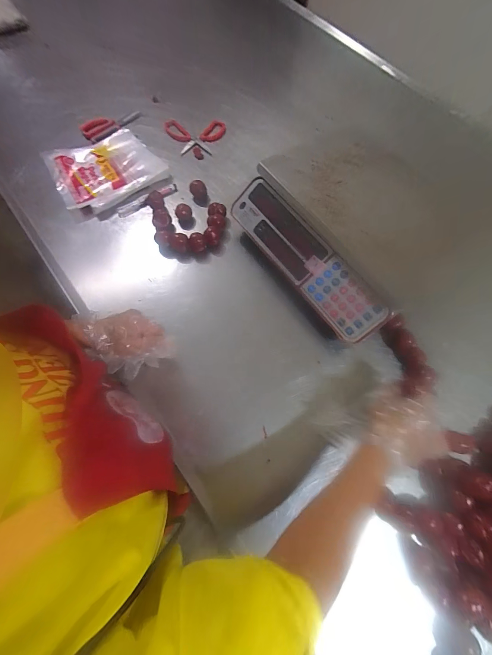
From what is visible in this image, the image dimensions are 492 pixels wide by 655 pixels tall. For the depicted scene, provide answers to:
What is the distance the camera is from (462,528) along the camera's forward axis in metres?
0.372

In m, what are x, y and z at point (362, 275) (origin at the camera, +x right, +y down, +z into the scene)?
(0.190, -0.085, 0.448)

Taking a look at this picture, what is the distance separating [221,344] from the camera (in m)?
0.503

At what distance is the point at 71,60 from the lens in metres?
0.756

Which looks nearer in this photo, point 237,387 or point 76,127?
point 237,387

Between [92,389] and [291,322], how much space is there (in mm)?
350

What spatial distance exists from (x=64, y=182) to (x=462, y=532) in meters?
0.921

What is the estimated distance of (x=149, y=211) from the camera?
1.912 ft

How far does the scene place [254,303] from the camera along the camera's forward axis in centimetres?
54.2

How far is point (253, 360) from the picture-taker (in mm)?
494

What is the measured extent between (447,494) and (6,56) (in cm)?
145.4

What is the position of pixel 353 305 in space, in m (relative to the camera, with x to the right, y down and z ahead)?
(0.176, -0.036, 0.452)

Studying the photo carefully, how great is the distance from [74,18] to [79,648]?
134.3 centimetres

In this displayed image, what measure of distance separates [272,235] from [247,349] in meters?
0.220

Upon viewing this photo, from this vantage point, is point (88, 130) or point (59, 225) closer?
point (59, 225)

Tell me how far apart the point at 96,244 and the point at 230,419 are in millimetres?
441

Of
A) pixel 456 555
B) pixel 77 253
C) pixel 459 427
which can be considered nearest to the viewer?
pixel 456 555

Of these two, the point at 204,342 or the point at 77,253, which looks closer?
the point at 204,342

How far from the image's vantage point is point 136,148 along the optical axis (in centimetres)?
63.1

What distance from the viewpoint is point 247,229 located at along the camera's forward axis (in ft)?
1.715

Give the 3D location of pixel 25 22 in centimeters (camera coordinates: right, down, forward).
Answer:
(-62.4, -86.4, 77.7)

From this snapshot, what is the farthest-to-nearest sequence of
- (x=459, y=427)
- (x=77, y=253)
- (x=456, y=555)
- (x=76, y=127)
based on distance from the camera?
(x=76, y=127), (x=77, y=253), (x=459, y=427), (x=456, y=555)

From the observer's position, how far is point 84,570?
15.5 centimetres
